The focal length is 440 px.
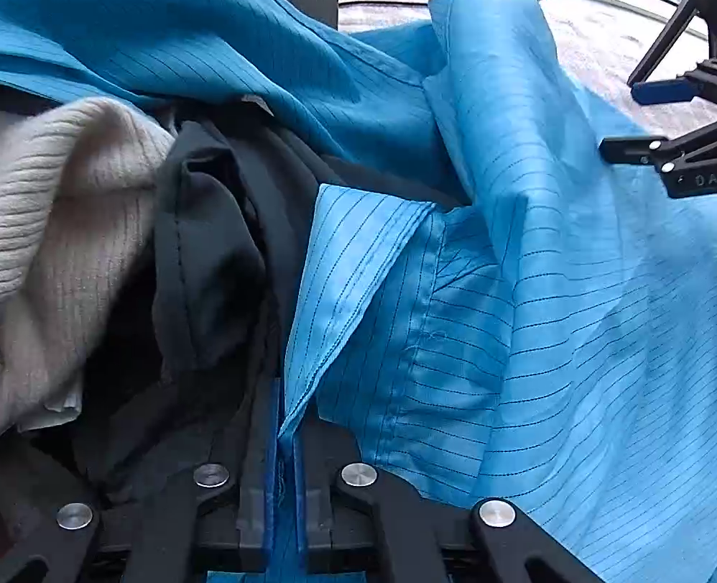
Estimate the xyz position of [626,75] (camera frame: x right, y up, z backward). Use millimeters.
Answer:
(304, 224, -376)

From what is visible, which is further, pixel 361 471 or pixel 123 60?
pixel 123 60

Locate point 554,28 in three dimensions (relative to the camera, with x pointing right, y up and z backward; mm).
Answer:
(227, 276, -385)

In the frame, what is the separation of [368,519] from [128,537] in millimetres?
41

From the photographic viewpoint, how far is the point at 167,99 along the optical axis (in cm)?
13.8

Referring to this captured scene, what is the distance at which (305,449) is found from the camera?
84 mm

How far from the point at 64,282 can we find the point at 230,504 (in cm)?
9.7

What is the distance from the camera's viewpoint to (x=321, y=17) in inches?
12.12

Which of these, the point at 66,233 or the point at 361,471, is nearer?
the point at 361,471

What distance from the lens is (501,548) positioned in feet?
0.195

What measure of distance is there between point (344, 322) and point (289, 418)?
2.5 centimetres

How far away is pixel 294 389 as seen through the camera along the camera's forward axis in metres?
0.097

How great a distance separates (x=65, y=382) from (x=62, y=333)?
22mm

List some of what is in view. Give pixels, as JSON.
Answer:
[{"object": "cream knit sweater", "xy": [6, 258]}, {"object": "blue pinstriped garment", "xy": [581, 287]}]

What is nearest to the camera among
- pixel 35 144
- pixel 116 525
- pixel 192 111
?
pixel 116 525

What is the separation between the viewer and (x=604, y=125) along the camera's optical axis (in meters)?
0.268

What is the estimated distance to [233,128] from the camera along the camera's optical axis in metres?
0.147

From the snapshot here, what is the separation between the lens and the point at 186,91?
0.453 feet
